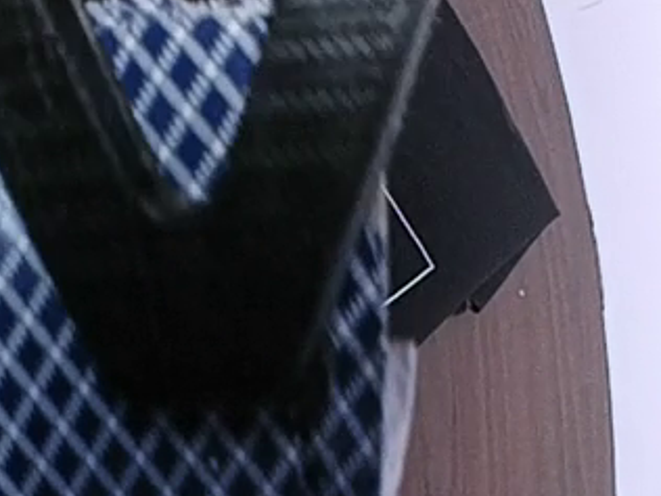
How far do you reckon the surface at (469,438) is from the surface at (95,306)?

roughly 36.1 cm

How far does the surface at (423,390) sit from the surface at (293,258)?

roughly 31.9 cm

Find the distance between the surface at (603,440) and the surface at (442,419).

roughly 22.3 cm

How far back from the lens is the surface at (603,440)?

roughly 51.9 cm

Check whether the surface at (95,306) lies at a greater depth than the surface at (469,438).

no

Next: the surface at (442,419) or the surface at (293,258), which is closer to the camera?

the surface at (293,258)

please estimate depth for the surface at (254,235)

roughly 5.4 cm

